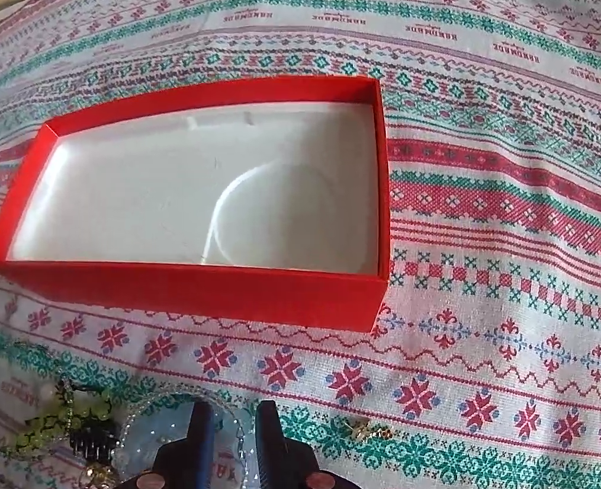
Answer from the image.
### Find the depth of the red box near [187, 288].
4.9 inches

### Less than 10 inches between the lens and point [438, 424]?
yes

### i need the depth for point [129, 245]
5.6 inches

### Depth reading at point [227, 106]?
6.4 inches

### Is distance camera to point [223, 128] smaller than 10 inches?
yes

### Please estimate how far point [254, 179] lies from the red box near [187, 288].
2.1 inches

### I need to know: is point [254, 179] over 3.6 inches from the camera?
yes

### Could you estimate how far point [46, 342] is from the camera?
6.2 inches

